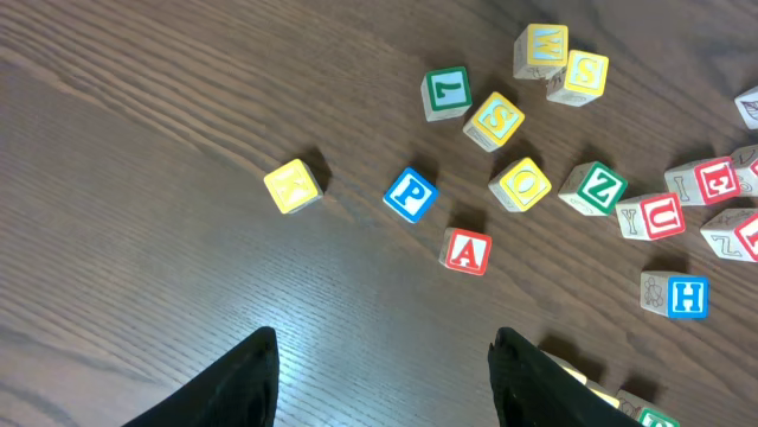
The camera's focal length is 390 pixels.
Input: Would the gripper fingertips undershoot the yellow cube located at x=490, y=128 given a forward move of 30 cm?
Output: no
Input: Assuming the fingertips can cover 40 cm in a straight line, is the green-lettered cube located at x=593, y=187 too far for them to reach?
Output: no
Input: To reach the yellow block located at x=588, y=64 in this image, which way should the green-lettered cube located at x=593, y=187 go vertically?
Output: up
